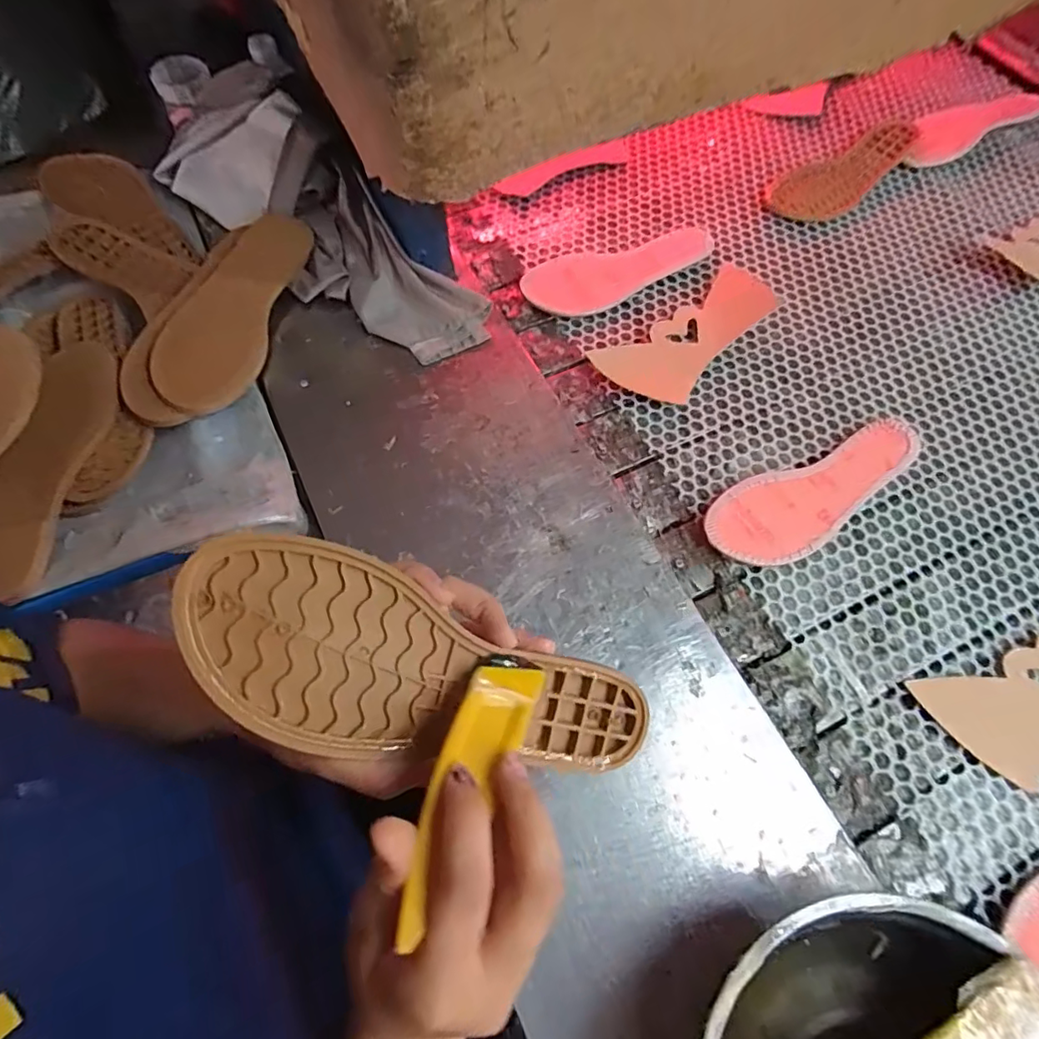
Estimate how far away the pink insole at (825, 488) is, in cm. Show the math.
Edge pixels: (707, 541), (920, 446)
Physical size ~ 21.0 cm
Size in the image = sqrt((920 - 707)**2 + (541 - 446)**2) = 233 px
Focal length ~ 540 px
Depth = focal length * physical size / size in the image = 540 * 21.0 / 233 = 48.7 cm
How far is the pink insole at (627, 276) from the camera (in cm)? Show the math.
Edge pixels: (520, 290), (714, 246)
Physical size ~ 22.4 cm
Size in the image = sqrt((714 - 520)**2 + (290 - 246)**2) = 199 px
Depth = focal length * physical size / size in the image = 540 * 22.4 / 199 = 60.8 cm
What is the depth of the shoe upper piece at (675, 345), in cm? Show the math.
Edge pixels: (620, 387), (773, 291)
Physical size ~ 19.0 cm
Size in the image = sqrt((773 - 620)**2 + (387 - 291)**2) = 181 px
Depth = focal length * physical size / size in the image = 540 * 19.0 / 181 = 56.7 cm
